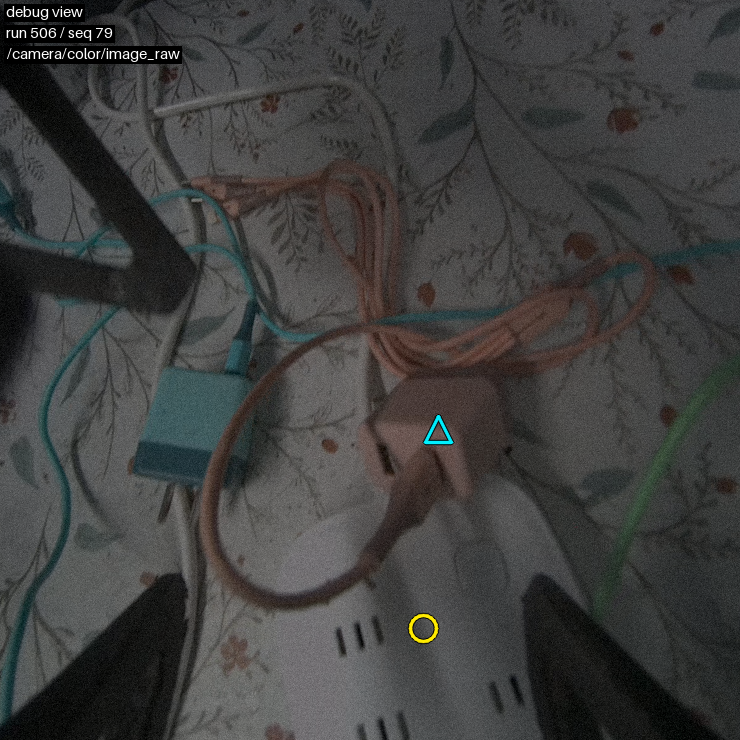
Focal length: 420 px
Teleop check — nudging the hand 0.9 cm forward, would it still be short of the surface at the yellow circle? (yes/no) Yes
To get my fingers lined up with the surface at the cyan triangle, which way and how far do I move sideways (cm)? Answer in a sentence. Lining my fingers up with the surface at the cyan triangle takes a sideways move of 2.6 cm to the right.
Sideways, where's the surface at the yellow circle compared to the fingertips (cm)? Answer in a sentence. The left/right displacement of the surface at the yellow circle relative to the tool tip is 2.3 cm to the right.
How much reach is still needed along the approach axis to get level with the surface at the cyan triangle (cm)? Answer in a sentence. The gripper's remaining advance to be level with the surface at the cyan triangle is 4.1 cm.
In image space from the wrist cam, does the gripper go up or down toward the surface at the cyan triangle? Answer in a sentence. To be aimed dead at the surface at the cyan triangle, I should move in my camera view up.
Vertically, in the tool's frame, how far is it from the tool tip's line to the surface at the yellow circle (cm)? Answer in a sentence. Measured in the wrist cam image, the surface at the yellow circle's vertical distance from the end effector's aim line is 4.3 cm down.
